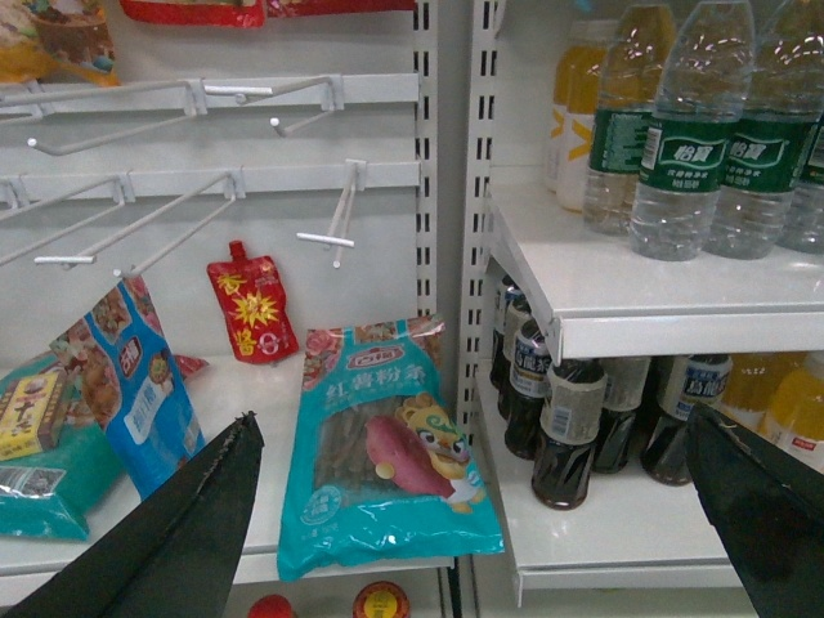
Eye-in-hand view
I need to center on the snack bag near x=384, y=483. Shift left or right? Looks like left.
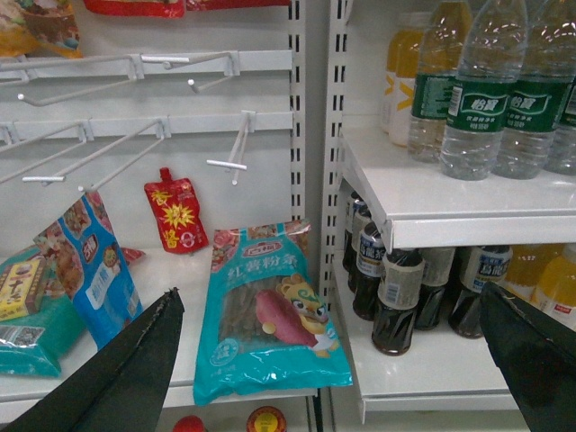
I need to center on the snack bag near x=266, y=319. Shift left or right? Looks like left.
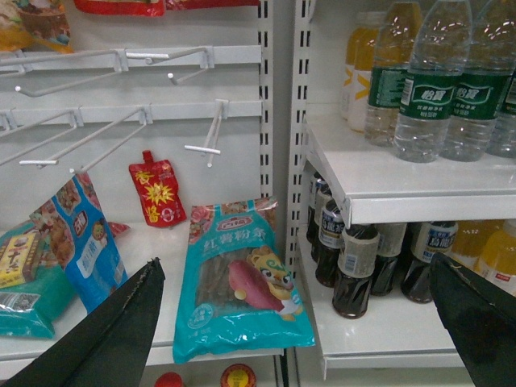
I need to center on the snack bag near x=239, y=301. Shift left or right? Looks like left.
